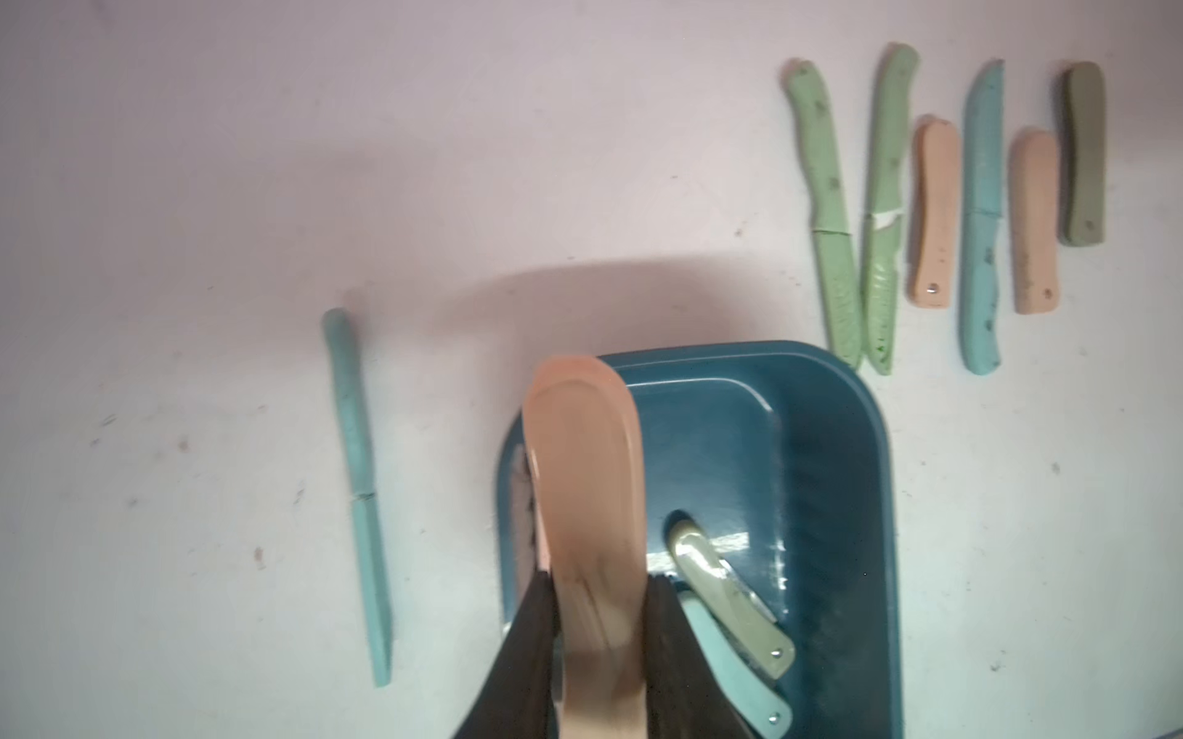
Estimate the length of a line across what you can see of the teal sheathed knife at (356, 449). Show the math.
Actual size ≈ 18.2 cm
Opposite edges: (337, 309), (390, 682)
Size in pixels = √((390 - 337)² + (682 - 309)²) = 377 px
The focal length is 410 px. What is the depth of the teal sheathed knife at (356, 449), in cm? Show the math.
Distance = focal length × actual size / size in pixels = 410 × 18.2 / 377 = 19.8 cm
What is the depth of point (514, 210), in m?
0.215
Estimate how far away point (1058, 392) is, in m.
0.253
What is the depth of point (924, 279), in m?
0.233
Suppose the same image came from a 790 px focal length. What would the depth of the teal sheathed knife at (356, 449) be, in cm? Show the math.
Distance = focal length × actual size / size in pixels = 790 × 18.2 / 377 = 38.1 cm
